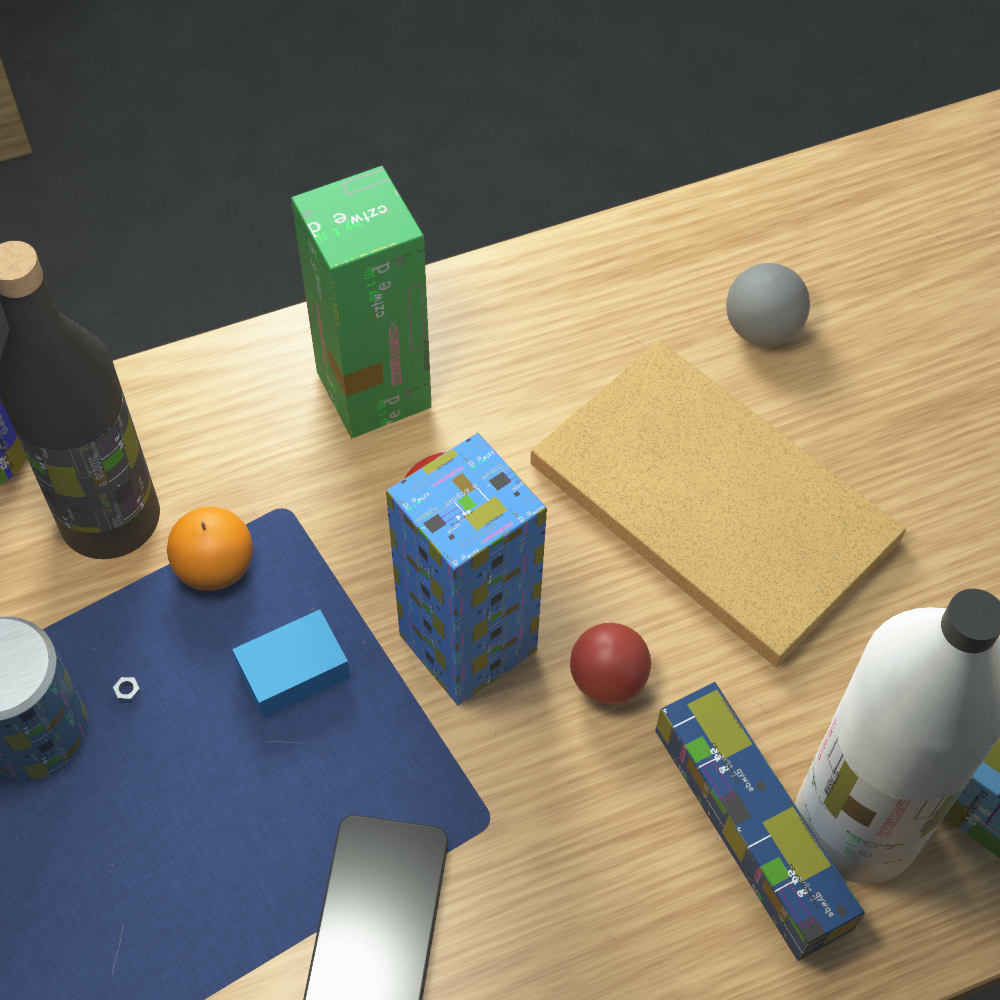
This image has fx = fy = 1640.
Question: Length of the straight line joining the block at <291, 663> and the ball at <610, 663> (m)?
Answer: 0.22

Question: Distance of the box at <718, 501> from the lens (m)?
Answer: 1.22

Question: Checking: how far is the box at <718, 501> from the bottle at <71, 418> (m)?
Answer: 0.47

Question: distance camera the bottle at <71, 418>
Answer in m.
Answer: 1.06

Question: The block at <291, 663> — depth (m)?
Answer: 1.14

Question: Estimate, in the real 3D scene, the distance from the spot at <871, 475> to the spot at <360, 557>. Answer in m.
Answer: 0.40

